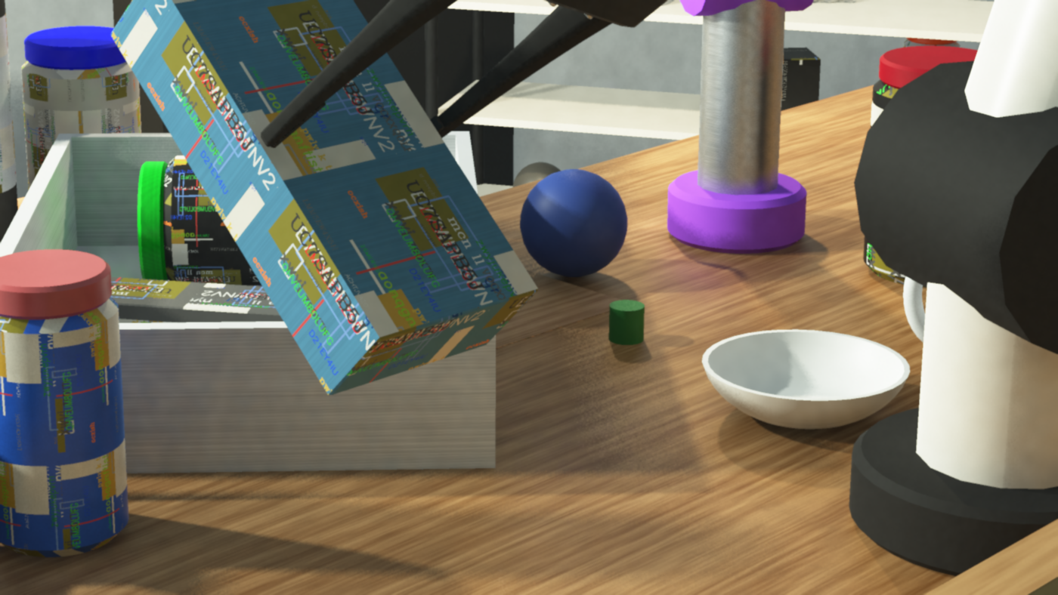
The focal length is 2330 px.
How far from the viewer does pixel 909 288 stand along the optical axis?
125.5cm

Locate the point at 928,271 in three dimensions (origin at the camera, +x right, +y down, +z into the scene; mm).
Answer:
(179, -12, 1046)

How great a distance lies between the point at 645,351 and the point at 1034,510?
34.0 centimetres

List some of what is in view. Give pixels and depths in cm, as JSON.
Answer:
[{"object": "ball", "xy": [573, 223], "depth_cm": 140.9}, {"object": "cylinder", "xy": [626, 322], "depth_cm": 132.6}]

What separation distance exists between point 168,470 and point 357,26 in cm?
30.7

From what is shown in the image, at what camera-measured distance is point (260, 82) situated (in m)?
0.89

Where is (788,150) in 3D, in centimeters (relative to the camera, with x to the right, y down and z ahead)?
(19.5, -11.0, 174.8)

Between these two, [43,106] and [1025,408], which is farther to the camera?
[43,106]

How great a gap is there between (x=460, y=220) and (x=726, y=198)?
615mm

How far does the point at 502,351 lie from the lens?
131.9 cm

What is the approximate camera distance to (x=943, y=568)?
103.9cm

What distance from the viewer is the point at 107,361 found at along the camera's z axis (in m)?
1.04

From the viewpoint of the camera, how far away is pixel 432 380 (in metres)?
1.14

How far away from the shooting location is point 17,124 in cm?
389.2

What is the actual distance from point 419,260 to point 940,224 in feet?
0.86

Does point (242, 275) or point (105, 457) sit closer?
point (105, 457)

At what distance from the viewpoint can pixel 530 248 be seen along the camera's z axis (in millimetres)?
1431
